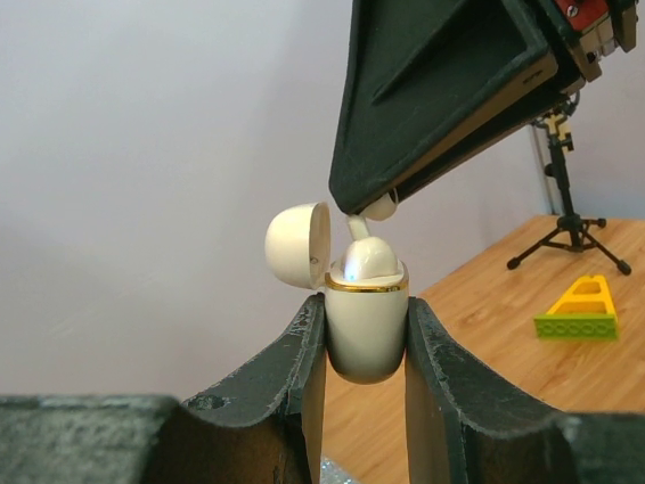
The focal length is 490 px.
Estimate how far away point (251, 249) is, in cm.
70.5
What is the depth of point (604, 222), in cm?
86.5
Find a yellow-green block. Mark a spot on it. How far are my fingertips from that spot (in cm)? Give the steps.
Where the fingertips would meet: at (370, 308), depth ~ 14.9 cm
Yellow-green block: at (558, 326), depth ~ 61.8 cm
Ahead = object depth - fingertip depth = 61.8 - 14.9 = 46.9 cm
Right of the fingertips ~ 23.3 cm
Down from the fingertips ~ 7.8 cm
Distance = sqrt(ahead**2 + right**2 + down**2) = sqrt(46.9**2 + 23.3**2 + 7.8**2) = 52.9 cm
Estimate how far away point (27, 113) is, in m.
0.548
